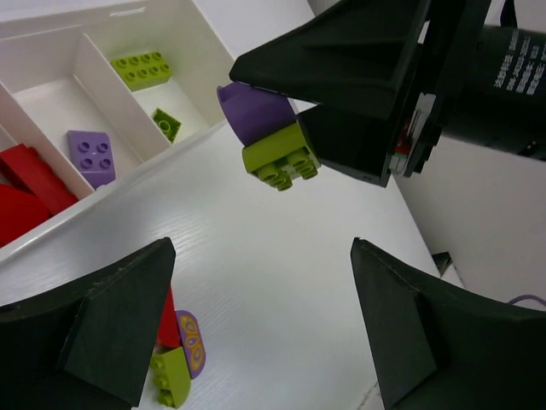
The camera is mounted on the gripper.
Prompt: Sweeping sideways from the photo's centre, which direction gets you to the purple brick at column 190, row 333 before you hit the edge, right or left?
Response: left

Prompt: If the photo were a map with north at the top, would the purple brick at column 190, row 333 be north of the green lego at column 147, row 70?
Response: no

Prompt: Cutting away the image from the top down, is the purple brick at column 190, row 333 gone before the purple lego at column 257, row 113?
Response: no

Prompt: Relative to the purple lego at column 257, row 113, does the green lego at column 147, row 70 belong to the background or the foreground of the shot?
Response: the background

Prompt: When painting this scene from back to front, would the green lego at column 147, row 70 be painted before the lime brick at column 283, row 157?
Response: yes

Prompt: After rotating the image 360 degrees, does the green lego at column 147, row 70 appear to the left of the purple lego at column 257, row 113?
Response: yes

